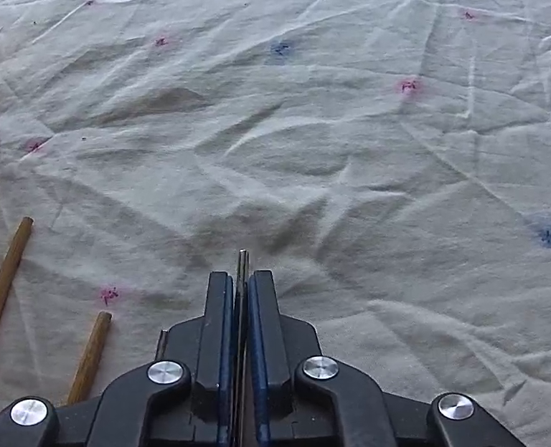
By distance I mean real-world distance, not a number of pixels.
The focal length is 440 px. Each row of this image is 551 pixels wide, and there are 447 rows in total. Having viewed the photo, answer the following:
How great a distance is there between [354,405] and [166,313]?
0.073m

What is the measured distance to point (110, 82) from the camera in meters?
0.180

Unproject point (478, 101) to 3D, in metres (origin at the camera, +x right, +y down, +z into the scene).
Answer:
(0.084, -0.047, 0.163)

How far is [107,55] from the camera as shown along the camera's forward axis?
0.189m

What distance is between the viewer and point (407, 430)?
0.234 feet

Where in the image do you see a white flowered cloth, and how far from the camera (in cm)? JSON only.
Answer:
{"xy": [369, 79], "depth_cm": 17.1}

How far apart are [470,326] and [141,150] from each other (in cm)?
12.9

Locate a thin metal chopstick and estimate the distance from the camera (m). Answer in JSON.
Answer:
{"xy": [240, 261], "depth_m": 0.136}

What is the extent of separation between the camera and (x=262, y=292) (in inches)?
4.34

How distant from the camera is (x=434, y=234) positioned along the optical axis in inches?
5.40

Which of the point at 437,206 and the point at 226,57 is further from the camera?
the point at 226,57

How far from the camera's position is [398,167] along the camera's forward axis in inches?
5.91

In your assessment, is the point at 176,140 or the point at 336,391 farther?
the point at 176,140

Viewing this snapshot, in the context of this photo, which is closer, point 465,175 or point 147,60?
point 465,175

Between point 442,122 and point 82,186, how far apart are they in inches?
5.46

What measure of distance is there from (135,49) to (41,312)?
12.9 cm

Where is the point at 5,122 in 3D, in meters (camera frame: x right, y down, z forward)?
(-0.124, -0.044, 0.172)

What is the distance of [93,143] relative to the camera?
6.42 inches

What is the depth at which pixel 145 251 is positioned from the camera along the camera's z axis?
13.9 centimetres
